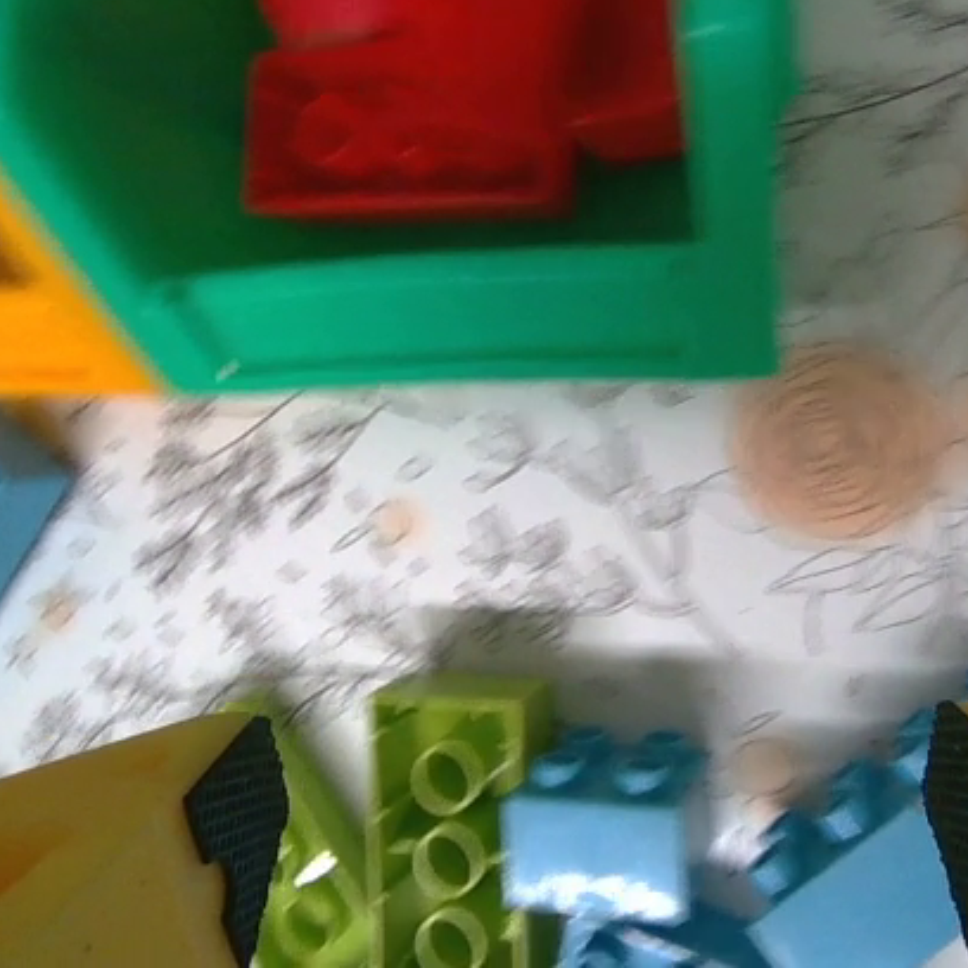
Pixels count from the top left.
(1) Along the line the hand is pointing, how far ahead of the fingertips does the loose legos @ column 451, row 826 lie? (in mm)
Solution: Roughly 57 mm.
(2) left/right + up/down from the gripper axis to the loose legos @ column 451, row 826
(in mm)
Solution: 28 mm to the left / 79 mm down.
